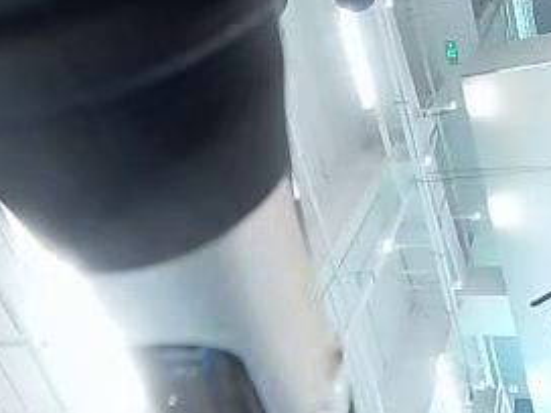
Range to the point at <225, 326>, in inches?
2.5

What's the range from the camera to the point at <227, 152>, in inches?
2.3

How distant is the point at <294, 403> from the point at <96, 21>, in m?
0.046

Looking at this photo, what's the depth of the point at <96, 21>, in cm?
4.6

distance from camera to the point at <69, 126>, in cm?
5.0

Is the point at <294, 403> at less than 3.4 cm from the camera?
no

